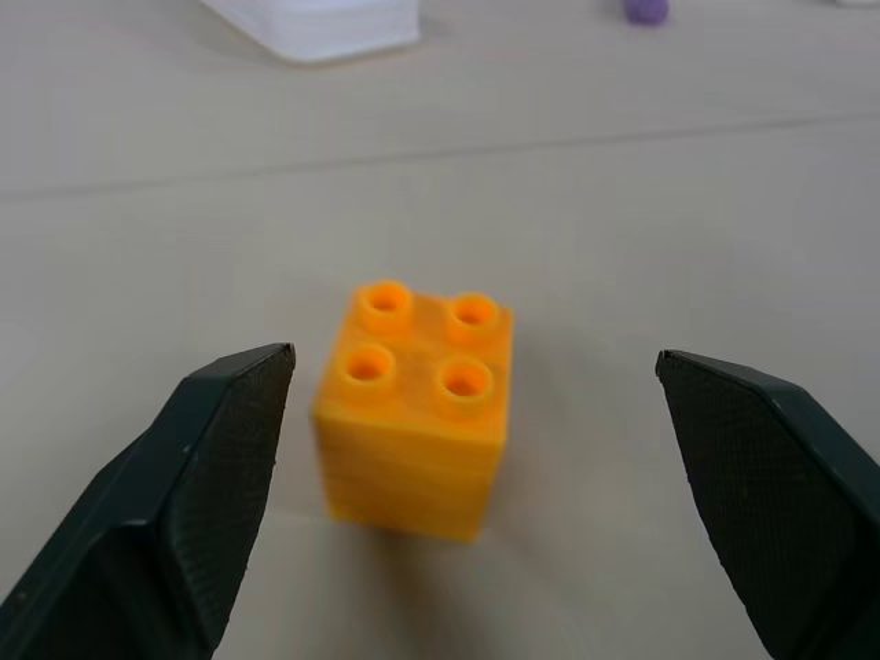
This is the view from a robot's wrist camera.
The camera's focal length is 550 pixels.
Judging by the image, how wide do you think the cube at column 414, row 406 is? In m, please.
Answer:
0.034 m
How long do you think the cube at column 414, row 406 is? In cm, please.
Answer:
4.9 cm
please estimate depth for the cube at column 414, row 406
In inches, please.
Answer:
3.8 in
